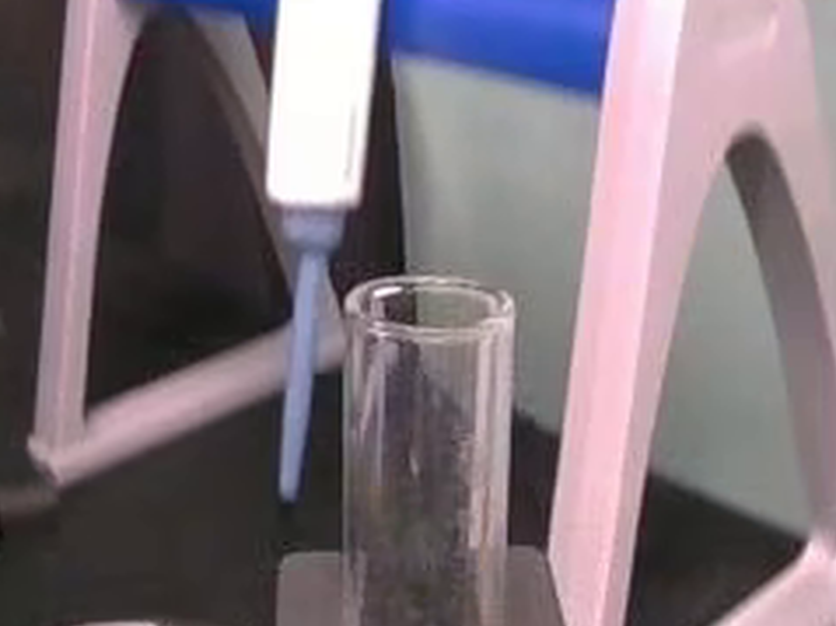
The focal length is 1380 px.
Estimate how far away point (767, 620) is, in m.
0.455
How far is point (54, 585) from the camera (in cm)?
52.9
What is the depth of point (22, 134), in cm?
92.6
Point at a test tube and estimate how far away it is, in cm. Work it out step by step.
Position in the image: (431, 340)
Endpoints: (343, 576), (500, 578)
Span in pixels = √((500 - 343)² + (578 - 576)²) = 157 px
True span ≈ 1.6 cm
Distance = focal length · true span / span in pixels = 1380 · 1.6 / 157 = 14.1 cm
